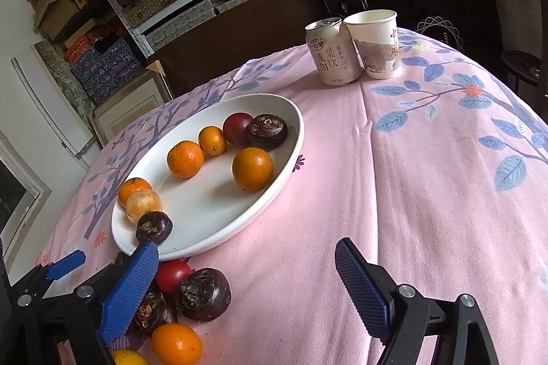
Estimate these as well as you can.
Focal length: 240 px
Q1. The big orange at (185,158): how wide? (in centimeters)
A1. 4.6cm

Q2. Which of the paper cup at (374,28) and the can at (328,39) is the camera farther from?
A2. the can

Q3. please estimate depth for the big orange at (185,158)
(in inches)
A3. 11.0in

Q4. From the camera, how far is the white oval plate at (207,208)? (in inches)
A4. 9.6in

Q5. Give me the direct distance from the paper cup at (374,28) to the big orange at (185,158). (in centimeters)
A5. 27.5cm

